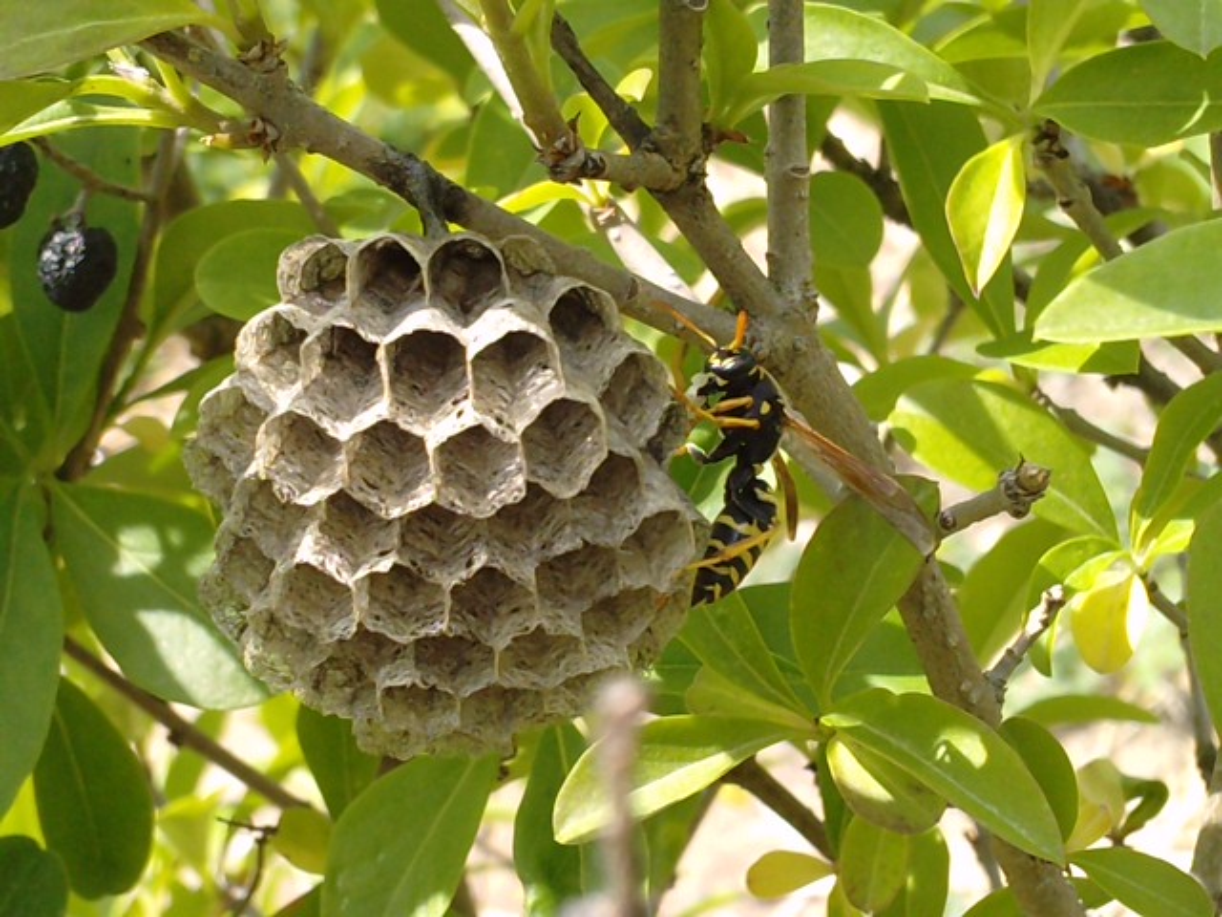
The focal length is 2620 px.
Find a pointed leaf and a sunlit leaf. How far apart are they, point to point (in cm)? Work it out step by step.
Pointed leaf: at (953, 763), depth: about 15.9 cm
Sunlit leaf: at (92, 799), depth: about 21.3 cm
Difference across the image: about 6.4 cm
Depth difference = 21.3 - 15.9 = 5.4 cm
Straight-line distance = sqrt(difference across the image^2 + depth difference^2) = sqrt(6.4^2 + 5.4^2) = 8.4 cm
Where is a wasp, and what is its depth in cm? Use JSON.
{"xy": [758, 447], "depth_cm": 17.5}
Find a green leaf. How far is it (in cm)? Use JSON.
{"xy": [661, 768], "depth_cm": 16.4}
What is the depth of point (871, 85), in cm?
15.7
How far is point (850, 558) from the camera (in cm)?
16.7
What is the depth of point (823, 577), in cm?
16.9
